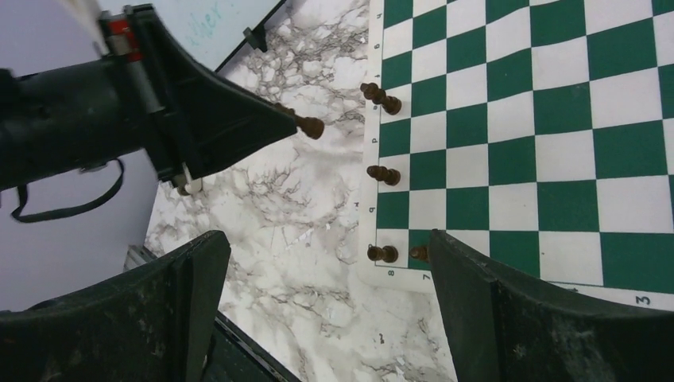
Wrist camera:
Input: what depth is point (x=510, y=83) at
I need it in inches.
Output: Around 11.4 in
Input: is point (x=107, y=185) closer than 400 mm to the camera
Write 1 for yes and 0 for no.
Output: 0
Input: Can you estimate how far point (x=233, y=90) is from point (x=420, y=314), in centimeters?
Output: Around 24.3 cm
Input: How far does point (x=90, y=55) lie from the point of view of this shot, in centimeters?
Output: Around 62.8 cm
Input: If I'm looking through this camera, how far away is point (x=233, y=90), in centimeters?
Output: Around 22.3 cm
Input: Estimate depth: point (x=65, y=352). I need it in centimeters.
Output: Around 6.1 cm
